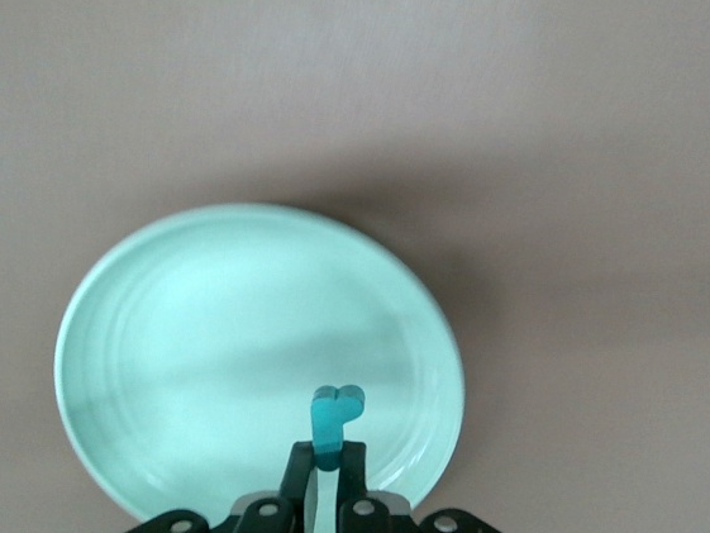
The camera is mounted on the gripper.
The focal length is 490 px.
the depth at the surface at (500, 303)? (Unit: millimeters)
Roughly 248 millimeters.
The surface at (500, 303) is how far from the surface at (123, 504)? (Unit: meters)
Roughly 0.226 meters.
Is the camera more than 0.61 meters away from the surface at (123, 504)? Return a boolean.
False
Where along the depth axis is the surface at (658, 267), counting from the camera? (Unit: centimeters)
Roughly 24.1 centimeters.
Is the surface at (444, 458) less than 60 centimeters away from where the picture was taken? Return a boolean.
True
